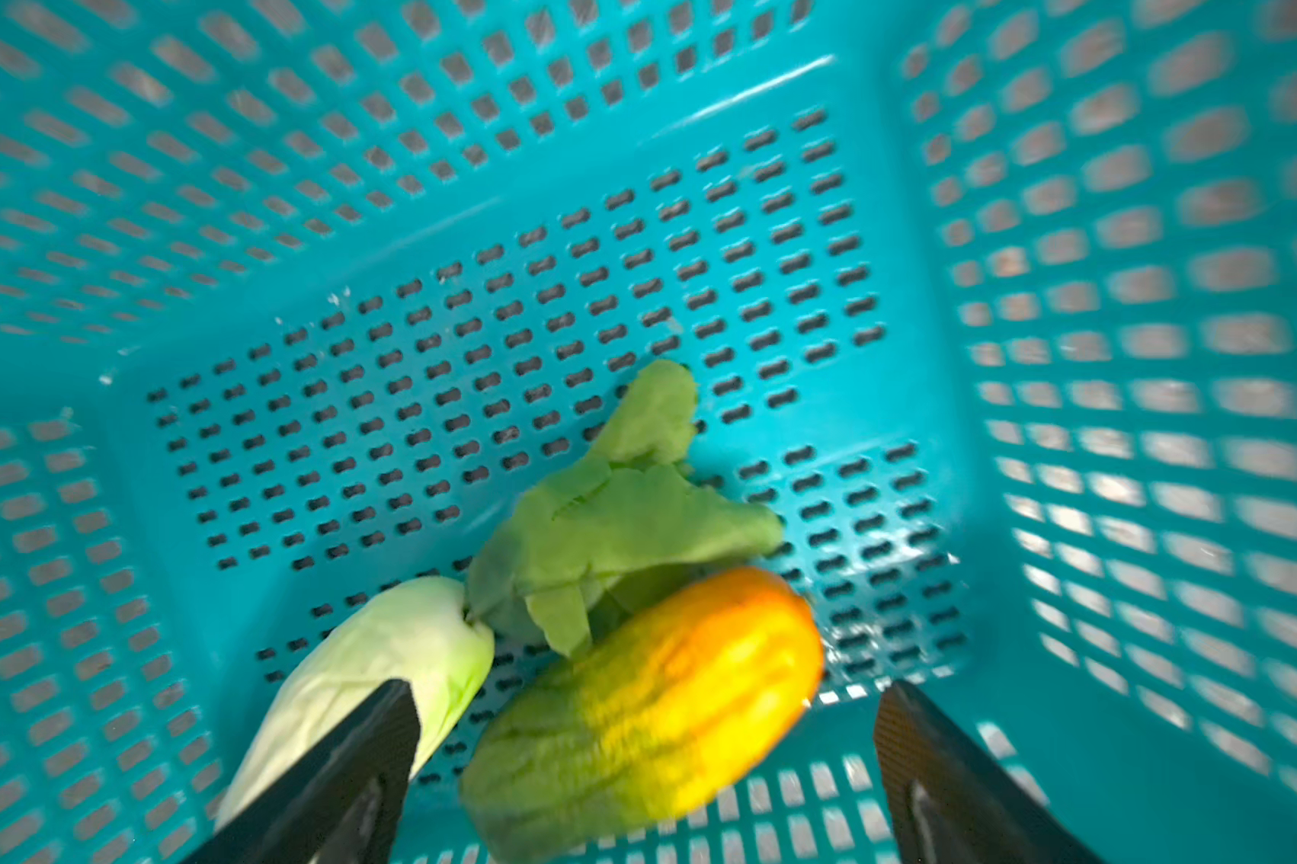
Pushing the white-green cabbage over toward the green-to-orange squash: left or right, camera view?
right
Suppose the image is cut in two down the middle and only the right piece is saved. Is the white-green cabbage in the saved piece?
no
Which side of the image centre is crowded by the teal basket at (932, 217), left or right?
right
